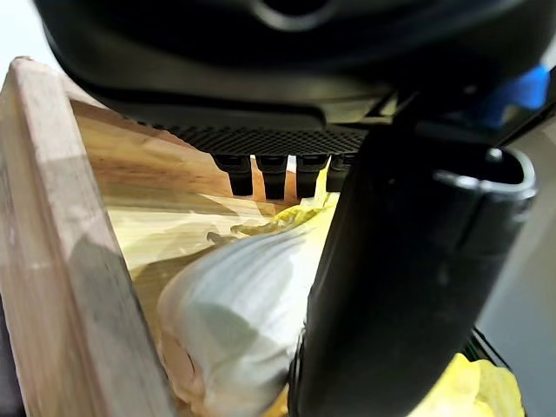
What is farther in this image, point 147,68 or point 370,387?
point 370,387

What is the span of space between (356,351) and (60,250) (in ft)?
0.247

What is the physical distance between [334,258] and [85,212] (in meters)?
0.070

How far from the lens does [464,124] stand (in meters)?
0.050

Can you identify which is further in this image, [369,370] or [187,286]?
[187,286]

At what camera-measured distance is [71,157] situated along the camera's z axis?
3.21 inches

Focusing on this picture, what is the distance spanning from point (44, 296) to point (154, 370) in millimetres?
38

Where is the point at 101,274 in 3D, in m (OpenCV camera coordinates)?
(-0.048, 0.014, 0.067)

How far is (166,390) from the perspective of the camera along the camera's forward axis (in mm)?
62

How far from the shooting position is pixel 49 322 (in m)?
0.069

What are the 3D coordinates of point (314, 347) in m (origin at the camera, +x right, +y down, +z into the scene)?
(0.007, 0.035, 0.073)

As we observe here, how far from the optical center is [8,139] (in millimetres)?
85

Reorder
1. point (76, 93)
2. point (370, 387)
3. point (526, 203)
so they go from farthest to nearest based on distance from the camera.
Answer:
point (76, 93) → point (370, 387) → point (526, 203)

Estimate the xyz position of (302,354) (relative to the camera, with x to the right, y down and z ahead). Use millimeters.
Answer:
(4, 42, 83)

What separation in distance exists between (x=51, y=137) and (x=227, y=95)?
0.220 feet

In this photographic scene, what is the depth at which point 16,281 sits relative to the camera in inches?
3.45

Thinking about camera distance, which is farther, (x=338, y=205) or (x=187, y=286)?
(x=187, y=286)

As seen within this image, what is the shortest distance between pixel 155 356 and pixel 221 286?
47mm

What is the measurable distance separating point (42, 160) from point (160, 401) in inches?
2.82

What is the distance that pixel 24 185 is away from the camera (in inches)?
3.02

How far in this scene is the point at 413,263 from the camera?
50 mm

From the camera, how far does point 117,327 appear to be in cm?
6.2

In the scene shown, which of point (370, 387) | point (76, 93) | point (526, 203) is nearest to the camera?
point (526, 203)
